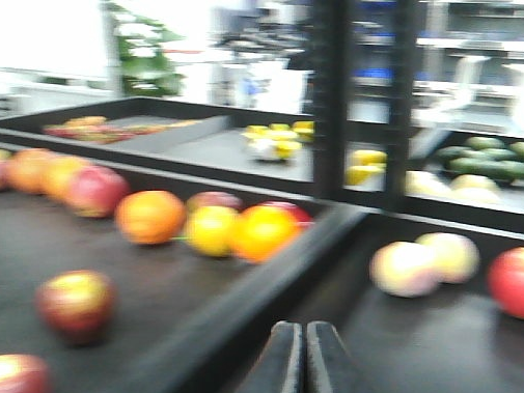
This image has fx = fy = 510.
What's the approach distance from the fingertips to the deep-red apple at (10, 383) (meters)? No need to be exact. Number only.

0.26

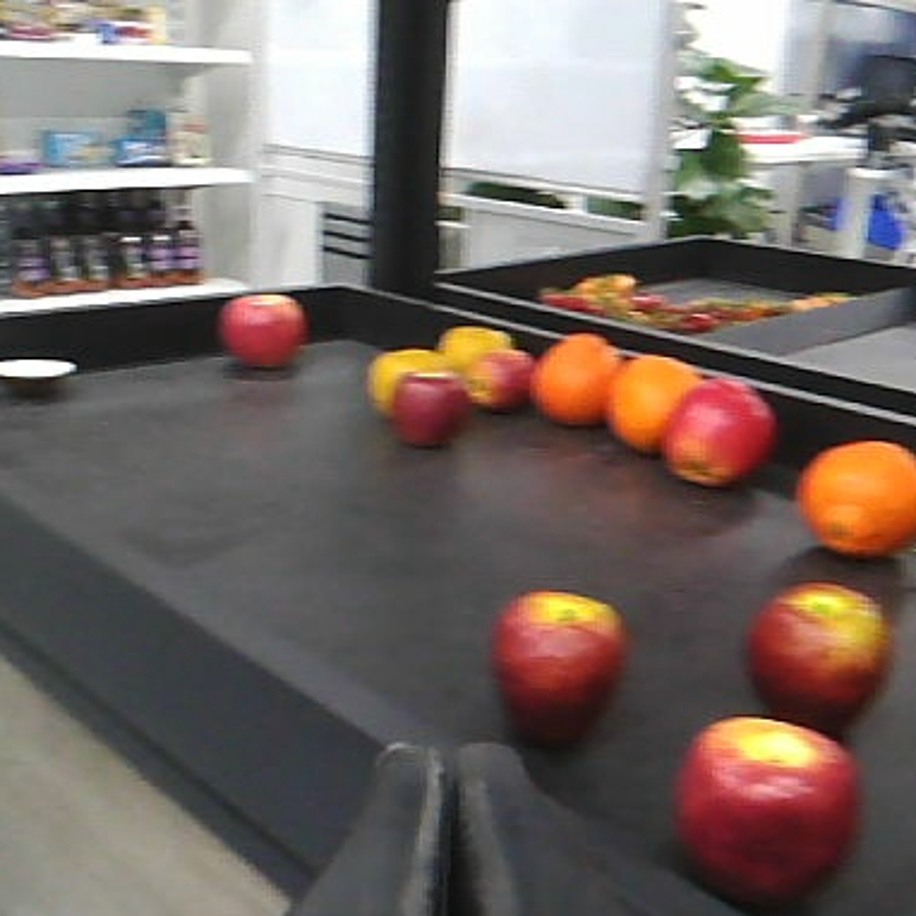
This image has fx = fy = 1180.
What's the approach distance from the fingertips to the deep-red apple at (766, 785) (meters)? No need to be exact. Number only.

0.33

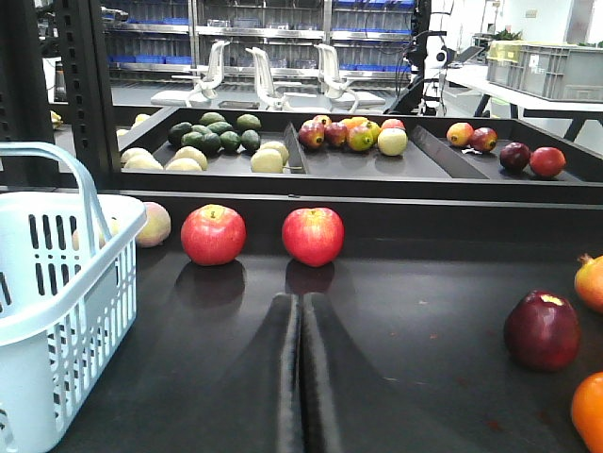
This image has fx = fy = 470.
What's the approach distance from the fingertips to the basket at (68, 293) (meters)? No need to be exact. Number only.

0.22

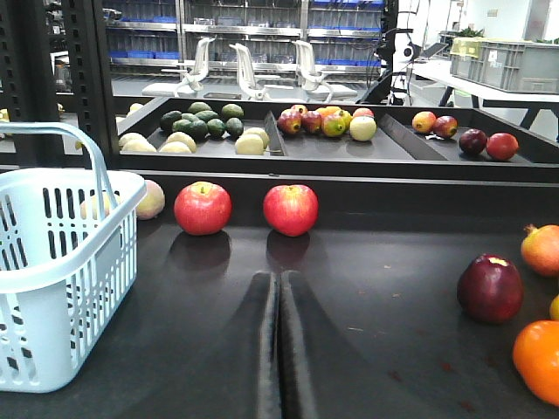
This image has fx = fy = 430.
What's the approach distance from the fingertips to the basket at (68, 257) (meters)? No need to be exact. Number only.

0.24

